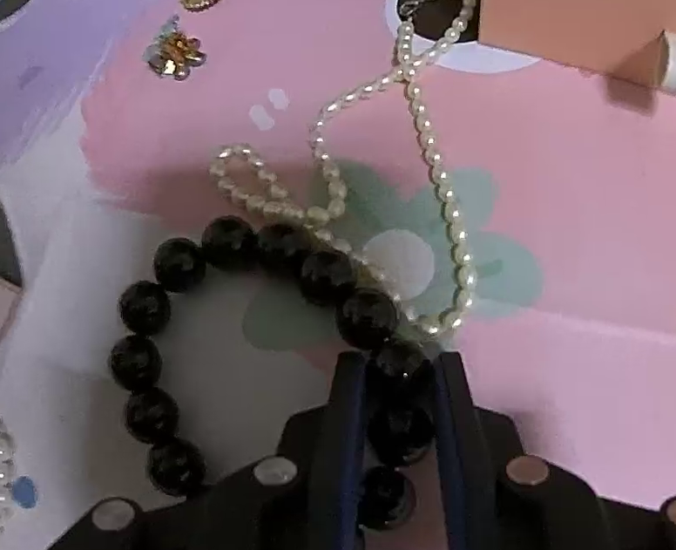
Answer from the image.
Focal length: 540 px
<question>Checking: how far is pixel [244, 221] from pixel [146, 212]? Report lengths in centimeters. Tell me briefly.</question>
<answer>Roughly 4 centimetres in a straight line.</answer>
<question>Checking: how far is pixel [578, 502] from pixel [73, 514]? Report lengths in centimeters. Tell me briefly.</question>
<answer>Roughly 14 centimetres in a straight line.</answer>
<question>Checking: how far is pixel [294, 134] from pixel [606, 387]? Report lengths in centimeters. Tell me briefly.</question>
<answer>Roughly 12 centimetres in a straight line.</answer>
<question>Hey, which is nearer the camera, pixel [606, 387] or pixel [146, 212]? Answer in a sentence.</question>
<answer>Pixel [606, 387] is closer to the camera.</answer>
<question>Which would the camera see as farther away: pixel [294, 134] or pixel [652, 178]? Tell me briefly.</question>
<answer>Looks like pixel [294, 134].</answer>
